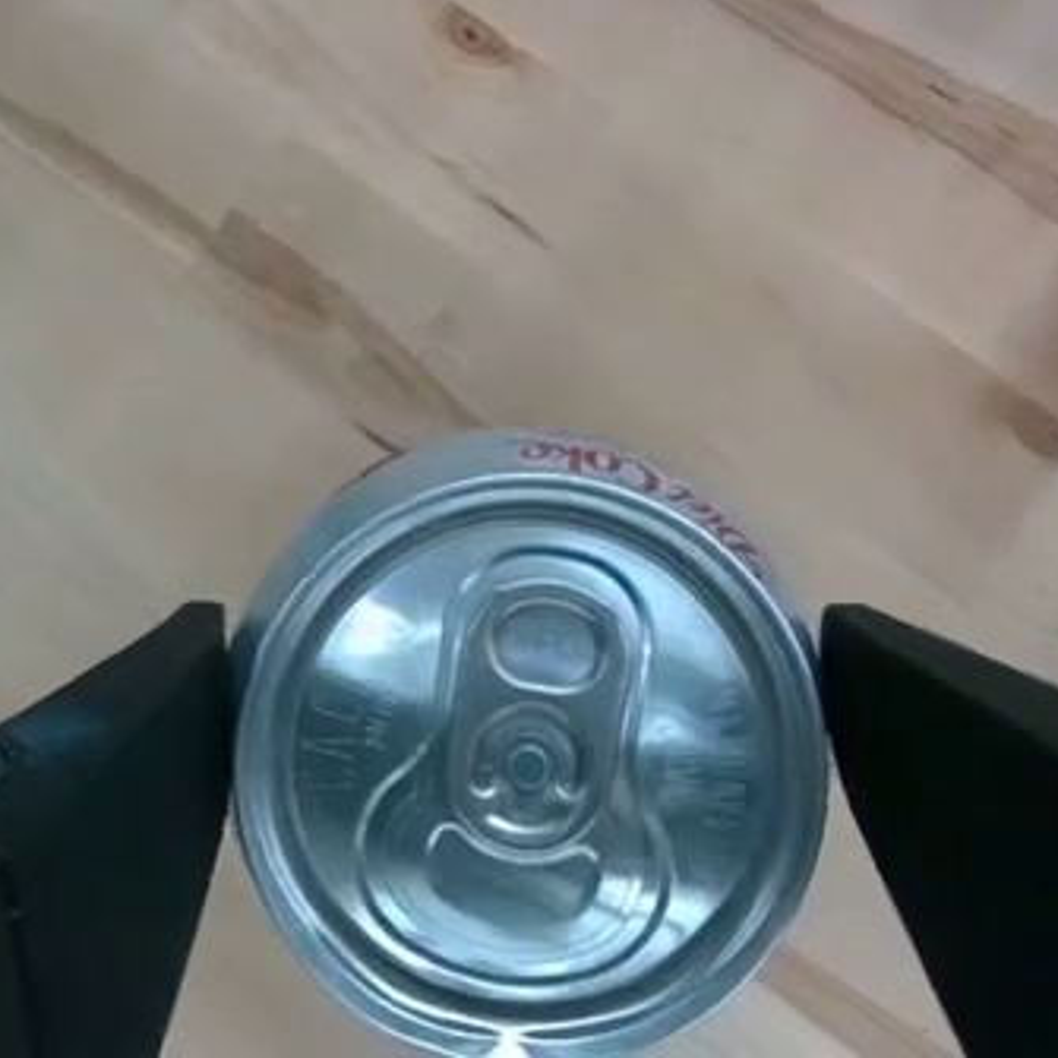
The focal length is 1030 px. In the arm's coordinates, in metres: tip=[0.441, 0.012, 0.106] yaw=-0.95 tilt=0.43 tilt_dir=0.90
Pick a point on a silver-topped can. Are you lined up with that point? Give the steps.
Silver-topped can: at (535, 756)
Spot straight below the gripper: (559, 655)
Error right in the image ≈ -0.002 m
Error up in the image ≈ -0.008 m
Image right, in the arm's axes = (cos(yaw), sin(yaw)) = (cos(-0.95), sin(-0.95)) = (0.582, -0.813)
Image up, in the arm's axes = (-sin(yaw), cos(yaw)) = (0.813, 0.582)
Move = error right × image right + error up × image up = -0.002 × (0.582, -0.813) + (-0.008) × (0.813, 0.582) = (-0.008, -0.003) m
Target = tip + move = (0.441, 0.012) + (-0.008, -0.003) = (0.433, 0.009) m
Distance to move = √((-0.008)² + (-0.003)²) = 0.009 m
Lined up (within 0.02 m)? 0.009 < 0.02, so yes
